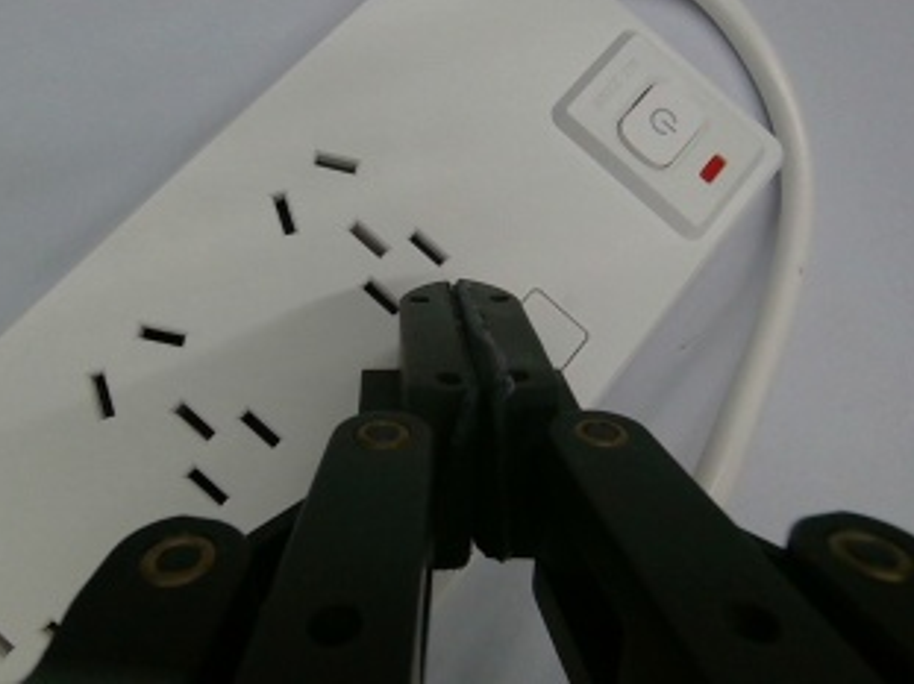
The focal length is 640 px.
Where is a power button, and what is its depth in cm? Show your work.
Position in the image: (659, 124)
Endpoints: (635, 103), (684, 145)
Size in pixels = √((684 - 635)² + (145 - 103)²) = 65 px
Real size ≈ 1.3 cm
Depth = focal length × real size / size in pixels = 640 × 1.3 / 65 = 12.8 cm
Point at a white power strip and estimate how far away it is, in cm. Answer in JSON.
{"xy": [474, 145], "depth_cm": 12.3}
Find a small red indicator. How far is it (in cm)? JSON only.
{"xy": [715, 162], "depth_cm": 12.8}
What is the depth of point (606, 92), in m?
0.127
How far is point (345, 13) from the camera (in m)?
0.151
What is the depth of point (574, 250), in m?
0.122
